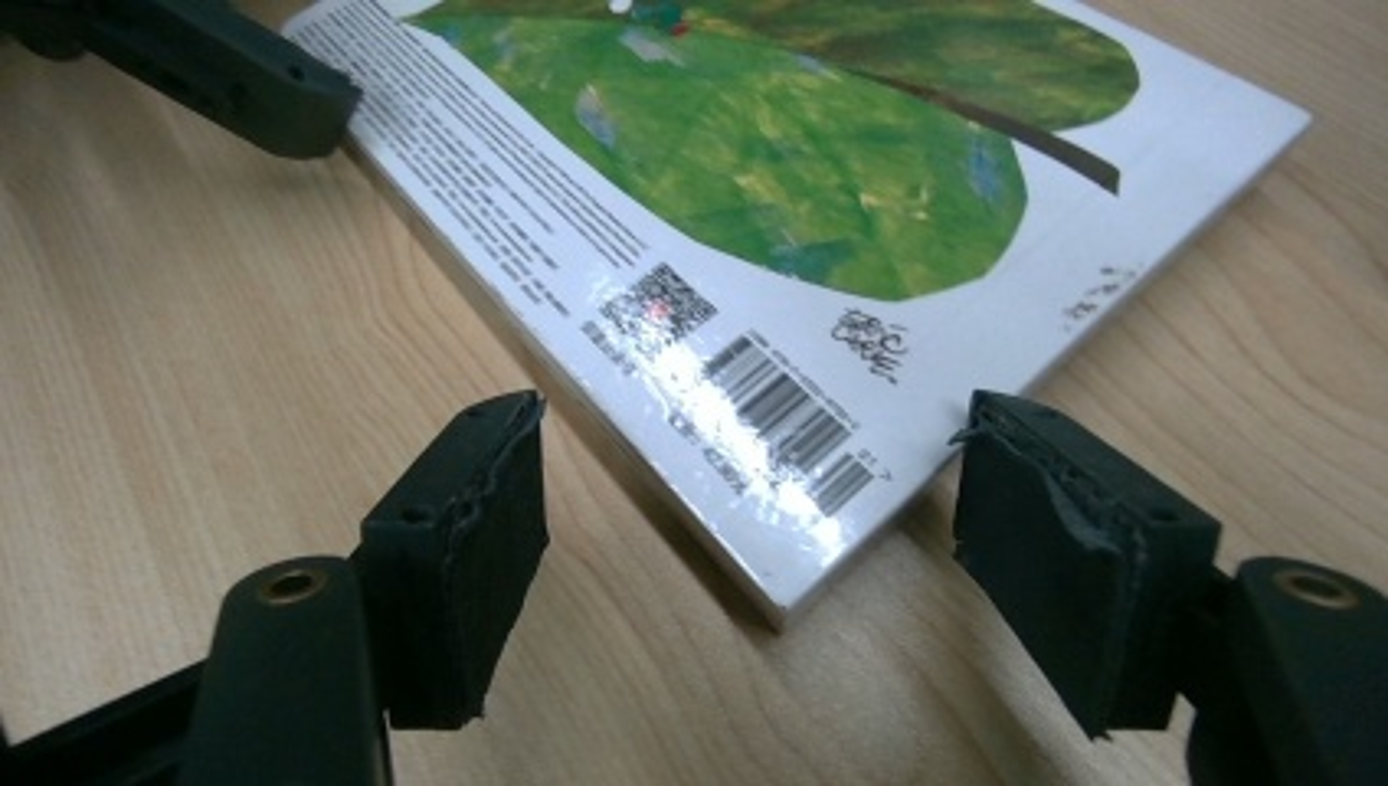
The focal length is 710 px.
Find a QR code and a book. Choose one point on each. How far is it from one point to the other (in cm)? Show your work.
QR code: at (656, 312), depth ≈ 10.5 cm
Book: at (803, 211), depth ≈ 11.3 cm
Offset in the image plane ≈ 2.9 cm
Depth offset = 11.3 − 10.5 = 0.8 cm
Total distance = √(offset in the image plane² + depth offset²) = √(2.9² + 0.8²) = 3.0 cm
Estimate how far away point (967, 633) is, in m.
0.11
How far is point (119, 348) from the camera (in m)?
0.14
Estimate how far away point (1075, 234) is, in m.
0.12
